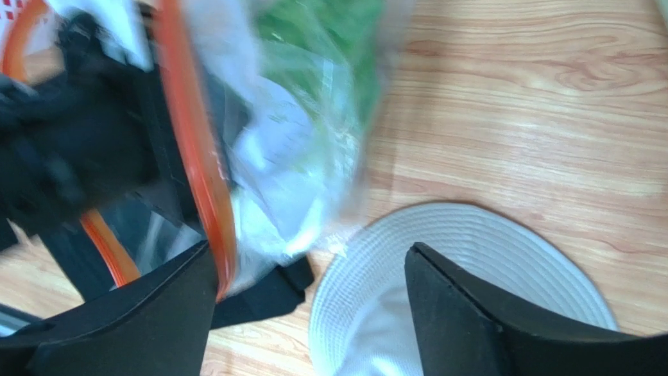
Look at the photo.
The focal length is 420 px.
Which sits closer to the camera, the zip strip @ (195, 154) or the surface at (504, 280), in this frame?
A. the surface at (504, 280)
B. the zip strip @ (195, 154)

B. the zip strip @ (195, 154)

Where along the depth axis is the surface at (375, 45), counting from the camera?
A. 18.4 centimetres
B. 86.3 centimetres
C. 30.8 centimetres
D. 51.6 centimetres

C. 30.8 centimetres

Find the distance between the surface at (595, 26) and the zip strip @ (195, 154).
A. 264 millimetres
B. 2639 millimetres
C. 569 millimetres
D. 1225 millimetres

A. 264 millimetres

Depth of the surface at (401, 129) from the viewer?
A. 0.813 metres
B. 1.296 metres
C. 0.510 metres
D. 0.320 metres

D. 0.320 metres

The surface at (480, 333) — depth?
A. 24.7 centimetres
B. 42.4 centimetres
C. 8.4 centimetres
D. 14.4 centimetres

C. 8.4 centimetres

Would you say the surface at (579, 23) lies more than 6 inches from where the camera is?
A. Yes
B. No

A. Yes

